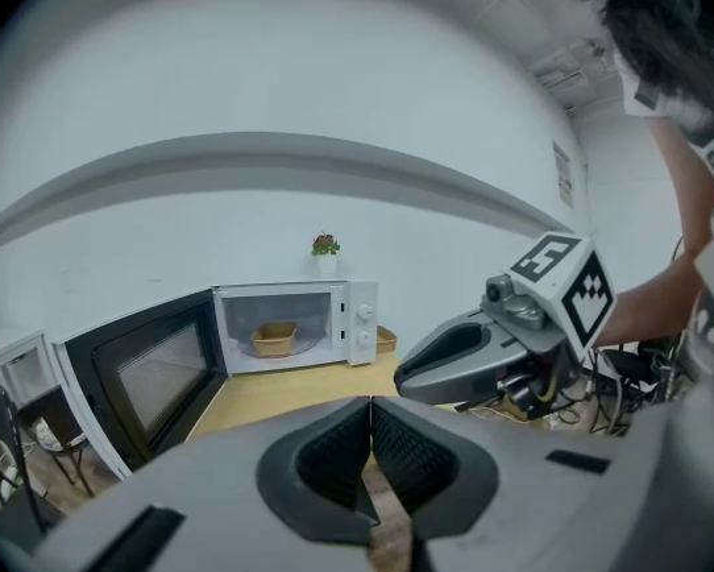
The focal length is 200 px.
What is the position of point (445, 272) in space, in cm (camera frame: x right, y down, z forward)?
(48.4, -7.9, 102.3)

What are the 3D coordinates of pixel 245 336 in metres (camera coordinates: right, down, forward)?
(-0.385, 0.172, 0.627)

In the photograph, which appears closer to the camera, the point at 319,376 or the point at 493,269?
the point at 319,376

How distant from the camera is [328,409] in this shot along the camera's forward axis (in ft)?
0.282

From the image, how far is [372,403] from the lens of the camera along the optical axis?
9.9cm

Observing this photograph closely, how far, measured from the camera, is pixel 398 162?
31.07 inches

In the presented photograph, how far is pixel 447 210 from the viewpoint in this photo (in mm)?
990

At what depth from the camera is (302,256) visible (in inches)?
31.62

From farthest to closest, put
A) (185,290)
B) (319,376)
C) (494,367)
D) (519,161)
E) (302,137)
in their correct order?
(519,161) > (185,290) > (302,137) > (319,376) > (494,367)

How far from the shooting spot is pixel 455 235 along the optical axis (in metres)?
1.020

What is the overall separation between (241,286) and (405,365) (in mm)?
441

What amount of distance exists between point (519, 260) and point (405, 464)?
0.187 meters

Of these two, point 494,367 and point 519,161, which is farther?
point 519,161

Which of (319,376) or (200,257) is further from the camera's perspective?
(200,257)

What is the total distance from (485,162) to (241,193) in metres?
1.171

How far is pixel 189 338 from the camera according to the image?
338 millimetres

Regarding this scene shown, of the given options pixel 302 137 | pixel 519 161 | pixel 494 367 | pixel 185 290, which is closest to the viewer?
pixel 494 367

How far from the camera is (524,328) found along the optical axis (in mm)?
120

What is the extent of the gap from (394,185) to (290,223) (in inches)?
20.26

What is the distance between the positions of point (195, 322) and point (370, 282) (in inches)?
16.92

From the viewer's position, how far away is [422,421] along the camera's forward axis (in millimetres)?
71

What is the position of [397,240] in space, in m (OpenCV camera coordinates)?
(0.190, -0.218, 0.922)

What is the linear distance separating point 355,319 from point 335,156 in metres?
0.683
